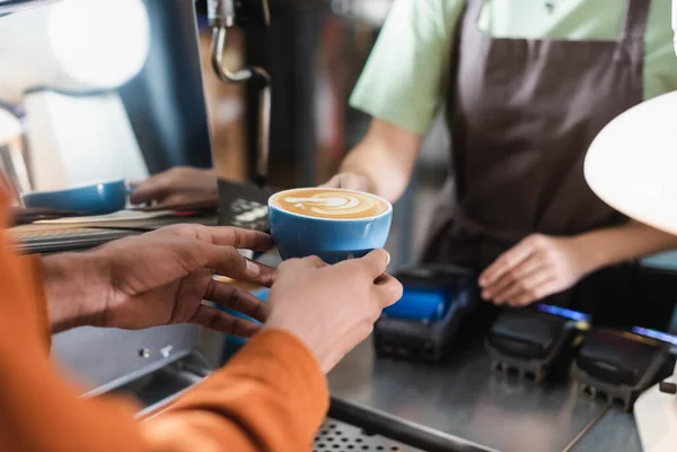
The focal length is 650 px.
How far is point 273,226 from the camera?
1.74ft

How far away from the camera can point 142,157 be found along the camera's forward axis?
0.61m

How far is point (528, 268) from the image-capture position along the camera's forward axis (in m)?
0.84

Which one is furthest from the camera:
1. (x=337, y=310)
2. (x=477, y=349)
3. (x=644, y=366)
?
(x=477, y=349)

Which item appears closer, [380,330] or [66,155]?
[66,155]

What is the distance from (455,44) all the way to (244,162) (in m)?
0.92

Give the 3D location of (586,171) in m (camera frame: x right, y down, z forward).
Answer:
(0.24, -0.05, 0.64)

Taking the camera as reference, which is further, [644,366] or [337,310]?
[644,366]

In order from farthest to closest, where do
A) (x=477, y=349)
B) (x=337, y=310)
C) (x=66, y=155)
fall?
(x=477, y=349), (x=66, y=155), (x=337, y=310)

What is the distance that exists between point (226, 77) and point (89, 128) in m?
0.26

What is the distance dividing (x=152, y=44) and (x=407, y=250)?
4.29 feet

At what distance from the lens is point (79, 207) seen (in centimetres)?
55

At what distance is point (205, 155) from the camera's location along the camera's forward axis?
677 mm

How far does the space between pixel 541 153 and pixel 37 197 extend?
2.17 ft

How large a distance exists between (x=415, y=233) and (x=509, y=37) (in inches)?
47.2

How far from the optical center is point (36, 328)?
332 mm

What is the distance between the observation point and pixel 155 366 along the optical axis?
67cm

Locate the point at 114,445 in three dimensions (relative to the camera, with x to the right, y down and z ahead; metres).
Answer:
(-0.11, 0.11, 0.33)

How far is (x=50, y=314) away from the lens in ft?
1.50

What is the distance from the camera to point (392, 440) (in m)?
0.71

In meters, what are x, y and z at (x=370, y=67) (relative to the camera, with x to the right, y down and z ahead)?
(0.05, -0.24, 0.98)

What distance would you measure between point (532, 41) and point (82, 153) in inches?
23.6
